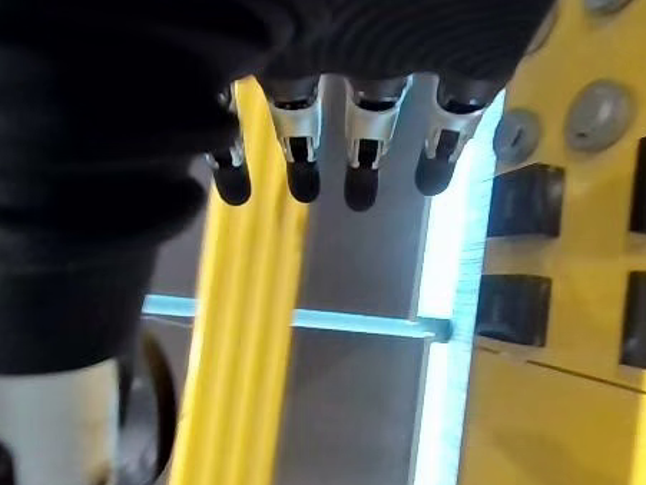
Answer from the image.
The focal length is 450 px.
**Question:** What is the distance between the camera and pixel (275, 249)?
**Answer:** 303 mm.

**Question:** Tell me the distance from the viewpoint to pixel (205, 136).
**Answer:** 69 mm from the camera.

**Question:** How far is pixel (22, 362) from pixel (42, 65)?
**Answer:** About 50 mm apart.

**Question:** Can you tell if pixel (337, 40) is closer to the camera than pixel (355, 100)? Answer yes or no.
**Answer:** Yes

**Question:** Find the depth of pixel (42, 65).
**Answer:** Its depth is about 51 mm.

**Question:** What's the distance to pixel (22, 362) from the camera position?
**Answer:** Looks like 74 mm.

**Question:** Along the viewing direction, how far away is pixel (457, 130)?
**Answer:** Maybe 141 mm.

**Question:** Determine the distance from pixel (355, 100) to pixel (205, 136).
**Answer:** It's about 109 mm.

